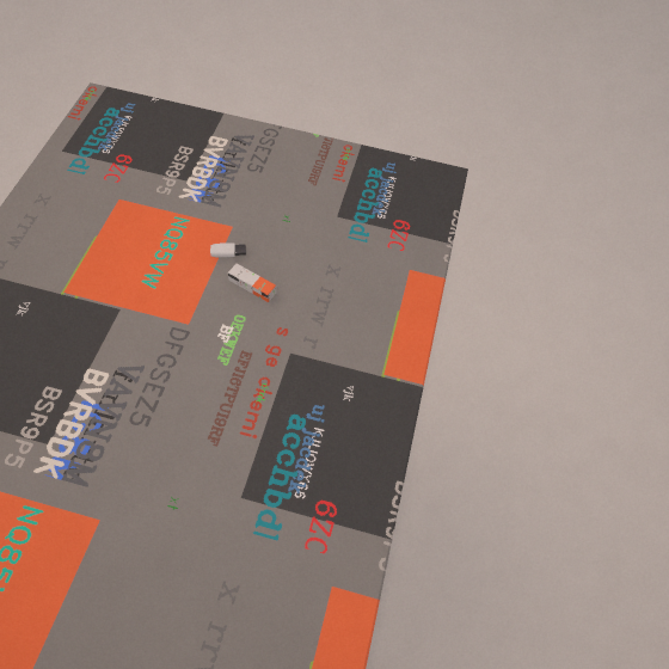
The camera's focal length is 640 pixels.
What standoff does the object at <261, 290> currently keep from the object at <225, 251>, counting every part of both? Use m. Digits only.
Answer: 0.02
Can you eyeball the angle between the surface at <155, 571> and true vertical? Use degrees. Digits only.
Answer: 90
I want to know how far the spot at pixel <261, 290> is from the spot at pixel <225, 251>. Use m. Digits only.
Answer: 0.07
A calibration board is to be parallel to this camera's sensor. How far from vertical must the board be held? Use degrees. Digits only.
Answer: 59
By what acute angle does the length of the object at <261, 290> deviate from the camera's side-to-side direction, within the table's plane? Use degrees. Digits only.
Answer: 32
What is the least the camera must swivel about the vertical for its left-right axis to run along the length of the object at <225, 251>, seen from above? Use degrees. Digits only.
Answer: 5
